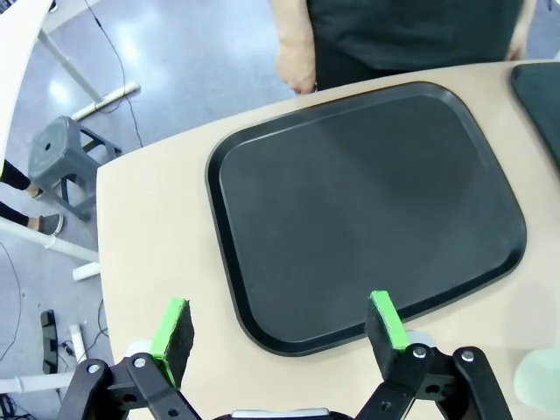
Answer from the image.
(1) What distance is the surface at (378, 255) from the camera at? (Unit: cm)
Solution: Estimated at 31.8 cm.
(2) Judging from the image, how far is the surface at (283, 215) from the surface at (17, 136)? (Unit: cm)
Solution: About 247.3 cm, straight-line.
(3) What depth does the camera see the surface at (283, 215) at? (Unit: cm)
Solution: That's 34.4 cm.
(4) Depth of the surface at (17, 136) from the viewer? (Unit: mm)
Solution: Depth: 1738 mm.
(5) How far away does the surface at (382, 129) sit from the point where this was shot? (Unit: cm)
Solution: Approximately 36.3 cm.
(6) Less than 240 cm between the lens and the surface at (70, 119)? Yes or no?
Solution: Yes
